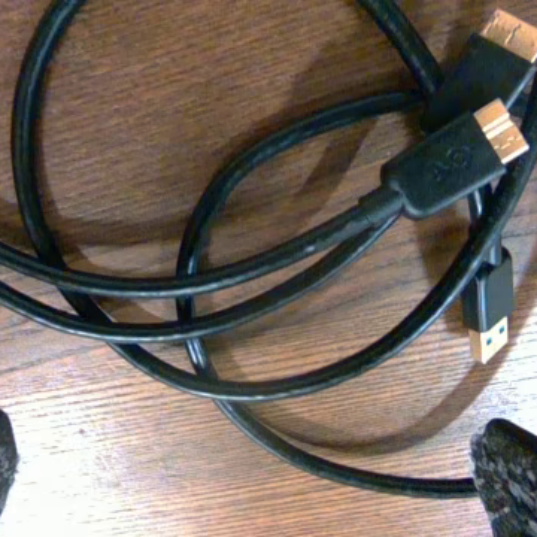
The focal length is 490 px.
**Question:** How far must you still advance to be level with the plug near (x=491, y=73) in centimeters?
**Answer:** 4

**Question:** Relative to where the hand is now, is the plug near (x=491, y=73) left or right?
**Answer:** right

